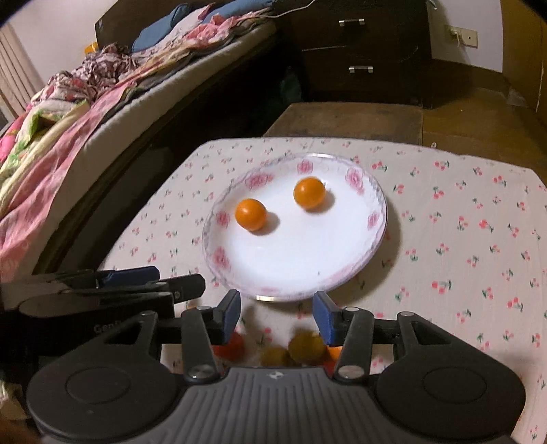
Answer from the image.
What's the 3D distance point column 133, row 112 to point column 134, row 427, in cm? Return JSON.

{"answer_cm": 49.8}

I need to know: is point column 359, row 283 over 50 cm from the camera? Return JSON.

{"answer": false}

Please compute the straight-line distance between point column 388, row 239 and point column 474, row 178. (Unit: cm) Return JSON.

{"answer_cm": 14.6}

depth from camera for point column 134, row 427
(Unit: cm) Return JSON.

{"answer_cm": 3.3}

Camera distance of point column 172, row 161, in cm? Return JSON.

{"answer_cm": 48.4}

